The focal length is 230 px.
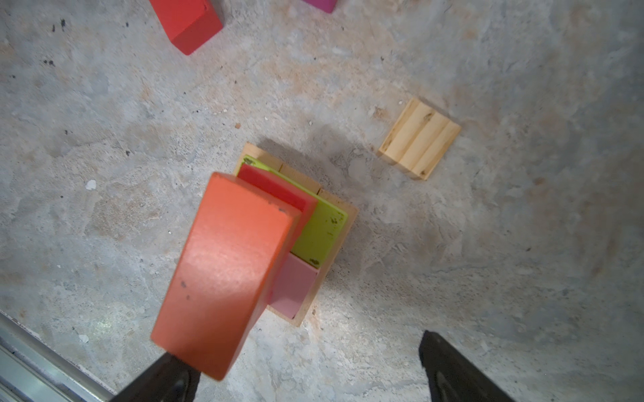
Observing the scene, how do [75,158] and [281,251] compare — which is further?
[75,158]

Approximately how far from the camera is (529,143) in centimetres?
12.3

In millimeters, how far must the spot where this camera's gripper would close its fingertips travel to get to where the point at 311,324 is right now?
57

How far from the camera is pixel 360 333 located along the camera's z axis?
0.474 feet

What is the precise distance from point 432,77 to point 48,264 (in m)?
0.296

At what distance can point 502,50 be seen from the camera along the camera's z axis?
0.398 ft

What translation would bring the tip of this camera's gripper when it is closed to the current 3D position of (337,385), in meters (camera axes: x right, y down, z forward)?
(0.019, 0.054, 0.055)

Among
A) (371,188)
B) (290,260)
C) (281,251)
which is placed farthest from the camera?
(371,188)

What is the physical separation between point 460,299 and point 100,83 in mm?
271

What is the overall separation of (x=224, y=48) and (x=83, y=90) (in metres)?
0.107

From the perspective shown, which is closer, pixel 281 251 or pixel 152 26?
pixel 281 251

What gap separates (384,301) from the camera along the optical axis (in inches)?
5.54

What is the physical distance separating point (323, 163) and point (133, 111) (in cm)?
13.5

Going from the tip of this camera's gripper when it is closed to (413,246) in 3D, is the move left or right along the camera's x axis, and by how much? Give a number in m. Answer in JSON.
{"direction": "right", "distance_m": 0.063}

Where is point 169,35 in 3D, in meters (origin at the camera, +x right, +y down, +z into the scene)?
(-0.081, -0.099, 0.131)

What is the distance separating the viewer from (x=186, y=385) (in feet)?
0.267

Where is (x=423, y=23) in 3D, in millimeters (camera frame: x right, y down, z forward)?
(63, -101, 126)

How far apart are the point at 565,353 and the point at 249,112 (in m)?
0.230

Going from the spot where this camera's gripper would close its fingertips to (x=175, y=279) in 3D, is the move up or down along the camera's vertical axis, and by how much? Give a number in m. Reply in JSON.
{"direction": "up", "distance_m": 0.031}

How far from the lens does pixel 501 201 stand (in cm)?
12.7

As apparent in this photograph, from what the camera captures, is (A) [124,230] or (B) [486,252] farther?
(A) [124,230]

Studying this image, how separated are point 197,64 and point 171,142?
0.165 feet

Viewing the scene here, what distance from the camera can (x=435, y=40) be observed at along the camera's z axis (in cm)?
12.5

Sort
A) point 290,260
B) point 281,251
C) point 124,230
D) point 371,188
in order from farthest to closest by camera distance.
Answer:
point 124,230, point 371,188, point 290,260, point 281,251

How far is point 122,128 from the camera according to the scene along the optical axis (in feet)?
0.512

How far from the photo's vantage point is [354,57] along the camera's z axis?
132 mm

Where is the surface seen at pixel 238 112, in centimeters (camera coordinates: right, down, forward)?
(-4.6, -6.2, 14.4)
